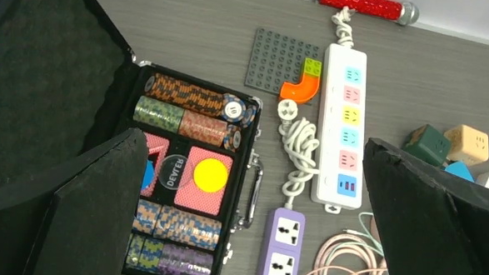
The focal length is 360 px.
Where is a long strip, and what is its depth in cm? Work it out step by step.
Location: (340, 122)
Endpoints: (319, 108), (365, 110)
Size in pixels = sqrt((365 - 319)^2 + (110 - 108)^2) = 46 px
Real size ≈ 8.7 cm
Distance from the camera = focal length * real size / size in pixels = 360 * 8.7 / 46 = 68.1 cm
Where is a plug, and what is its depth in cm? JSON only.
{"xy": [288, 110], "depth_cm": 59.1}
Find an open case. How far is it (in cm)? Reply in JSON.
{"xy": [10, 88], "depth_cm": 36.2}
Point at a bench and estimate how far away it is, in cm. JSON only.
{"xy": [185, 5], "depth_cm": 67.4}
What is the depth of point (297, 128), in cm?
58.2
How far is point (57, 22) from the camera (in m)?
0.41
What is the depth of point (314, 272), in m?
0.53
